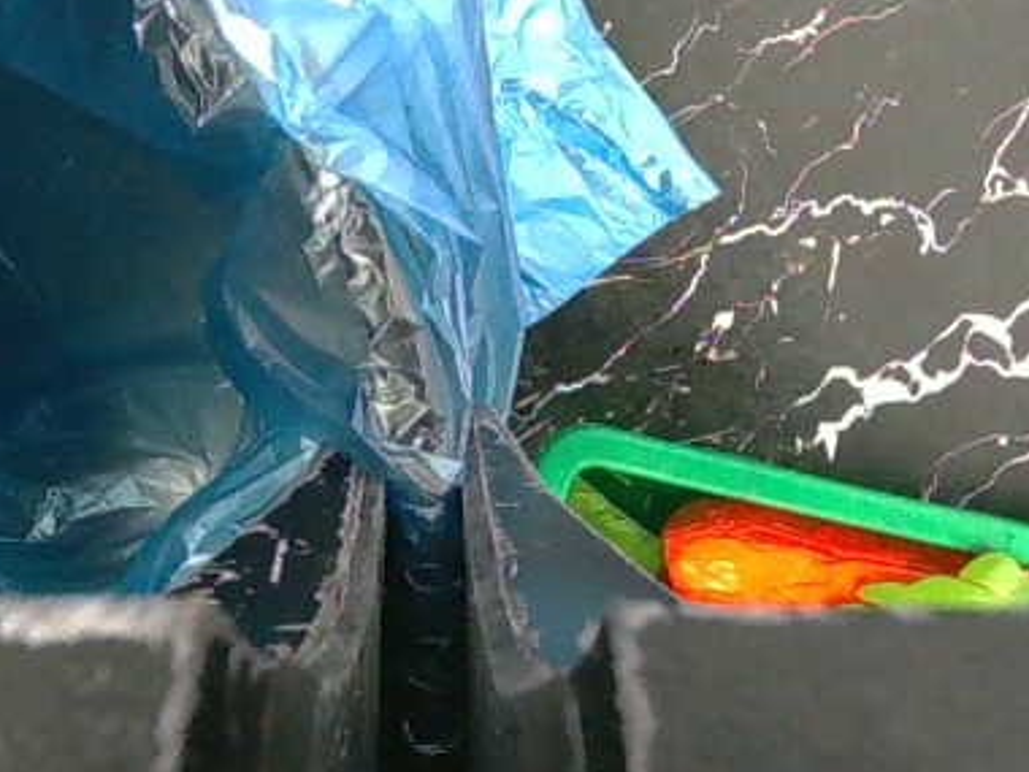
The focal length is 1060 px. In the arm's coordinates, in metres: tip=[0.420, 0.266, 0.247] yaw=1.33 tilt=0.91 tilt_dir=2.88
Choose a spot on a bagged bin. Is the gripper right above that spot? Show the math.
Bagged bin: at (115, 199)
Spot straight below the gripper: (421, 370)
Offset right in the image ≈ -0.059 m
Offset up in the image ≈ 0.039 m
Image right, in the arm's axes = (cos(yaw), sin(yaw)) = (cos(1.33), sin(1.33)) = (0.238, 0.971)
Image up, in the arm's axes = (-sin(yaw), cos(yaw)) = (-0.971, 0.238)
Move = offset right × image right + offset up × image up = -0.059 × (0.238, 0.971) + 0.039 × (-0.971, 0.238) = (-0.052, -0.048) m
Target = tip + move = (0.420, 0.266) + (-0.052, -0.048) = (0.368, 0.218) m
Length of the move = √((-0.052)² + (-0.048)²) = 0.071 m
Lined up (within 0.02 m)? 0.071 ≥ 0.02, so no
